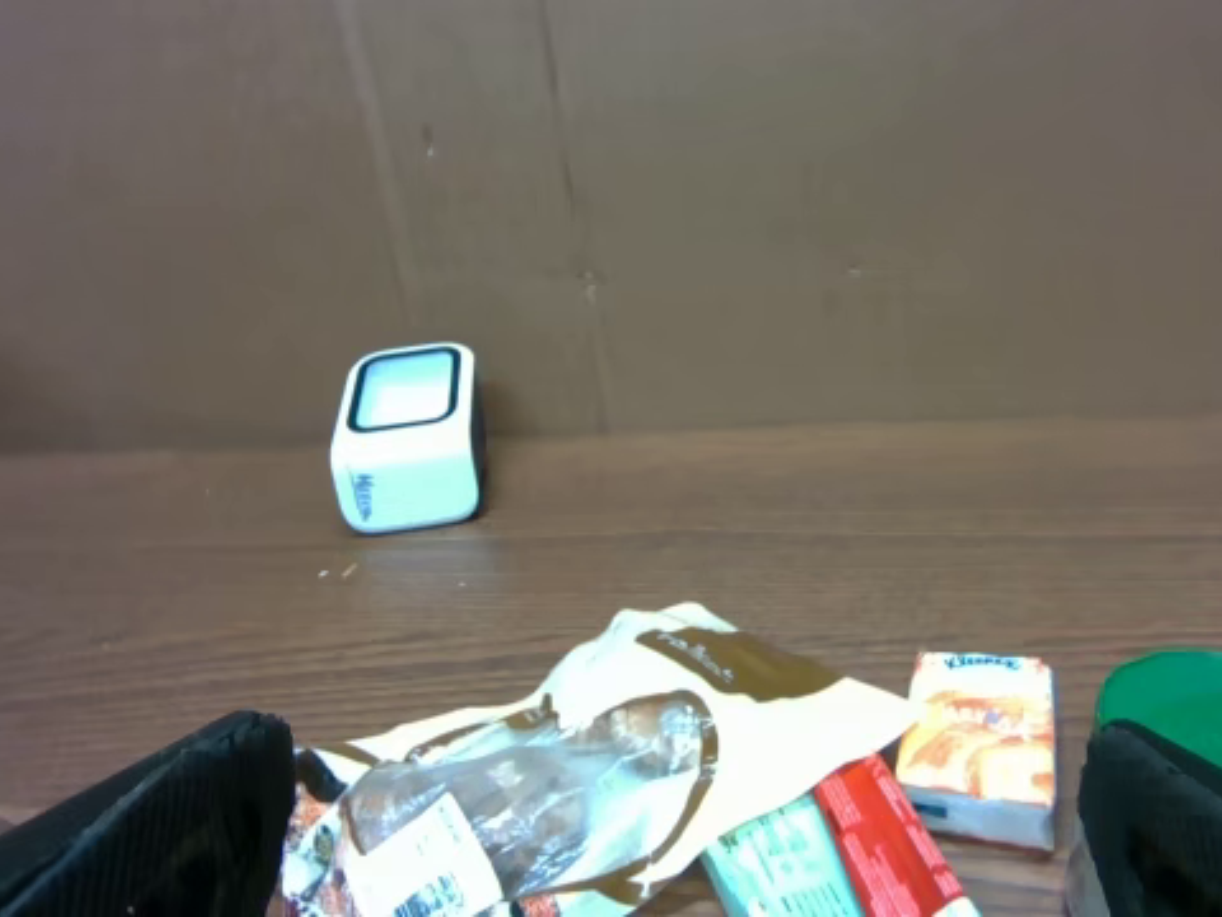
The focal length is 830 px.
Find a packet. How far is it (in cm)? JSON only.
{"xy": [978, 747], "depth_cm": 29.3}
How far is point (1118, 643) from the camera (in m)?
0.373
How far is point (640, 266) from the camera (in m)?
0.598
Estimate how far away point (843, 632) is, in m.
0.399
